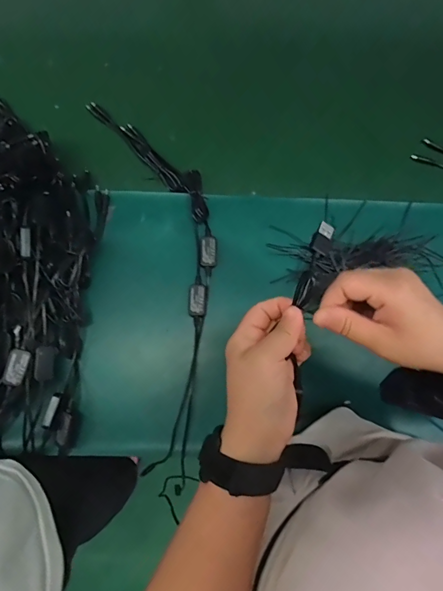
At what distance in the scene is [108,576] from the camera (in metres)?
1.089

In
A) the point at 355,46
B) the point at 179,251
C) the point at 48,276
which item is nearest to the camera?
the point at 48,276

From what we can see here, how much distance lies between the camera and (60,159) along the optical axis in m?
0.557

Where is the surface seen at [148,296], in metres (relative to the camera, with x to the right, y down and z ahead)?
(-0.096, 0.002, 0.519)

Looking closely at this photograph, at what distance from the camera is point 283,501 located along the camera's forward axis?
36.4 cm

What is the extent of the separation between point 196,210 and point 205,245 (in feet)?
0.160

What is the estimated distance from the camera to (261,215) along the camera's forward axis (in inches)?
21.19

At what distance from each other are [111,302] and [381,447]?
13.95 inches

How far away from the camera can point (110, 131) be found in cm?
57.0

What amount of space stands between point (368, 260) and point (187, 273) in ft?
0.789

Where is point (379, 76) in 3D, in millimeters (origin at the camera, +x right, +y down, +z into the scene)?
(343, -476, 857)

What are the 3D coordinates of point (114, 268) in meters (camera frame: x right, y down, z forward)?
(-0.142, -0.036, 0.523)

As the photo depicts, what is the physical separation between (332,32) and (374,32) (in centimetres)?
9.6

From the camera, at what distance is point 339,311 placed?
29.1 cm

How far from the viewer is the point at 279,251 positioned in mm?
536

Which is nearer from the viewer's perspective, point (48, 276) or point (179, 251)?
point (48, 276)

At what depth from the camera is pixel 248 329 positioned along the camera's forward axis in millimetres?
306

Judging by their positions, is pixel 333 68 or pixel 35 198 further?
pixel 333 68

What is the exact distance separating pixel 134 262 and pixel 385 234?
0.338 m

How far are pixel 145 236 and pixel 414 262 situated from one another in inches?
14.63

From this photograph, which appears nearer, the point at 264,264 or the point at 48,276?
the point at 48,276

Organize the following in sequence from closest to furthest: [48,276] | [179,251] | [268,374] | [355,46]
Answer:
[268,374] < [48,276] < [179,251] < [355,46]

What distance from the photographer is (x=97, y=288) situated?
1.690 ft
